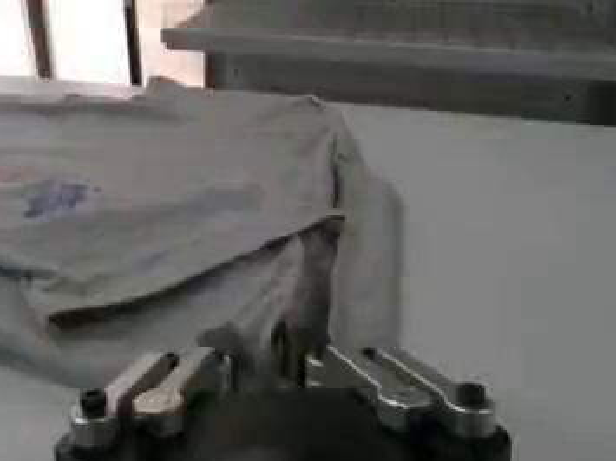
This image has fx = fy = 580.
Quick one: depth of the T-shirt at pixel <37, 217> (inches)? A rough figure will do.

13 inches.

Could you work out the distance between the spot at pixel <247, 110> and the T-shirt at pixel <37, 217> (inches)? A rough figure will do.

Looks like 9 inches.

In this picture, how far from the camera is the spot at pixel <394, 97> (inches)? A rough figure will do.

Close to 56 inches.

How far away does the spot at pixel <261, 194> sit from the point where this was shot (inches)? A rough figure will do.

The spot at pixel <261, 194> sits about 15 inches away.

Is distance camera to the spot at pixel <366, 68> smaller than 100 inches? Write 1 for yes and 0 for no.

1

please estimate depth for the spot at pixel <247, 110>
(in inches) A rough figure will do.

Roughly 21 inches from the viewpoint.

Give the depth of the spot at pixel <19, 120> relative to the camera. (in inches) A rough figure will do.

19 inches or so.

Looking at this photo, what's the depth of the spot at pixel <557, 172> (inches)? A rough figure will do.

Somewhere near 17 inches.

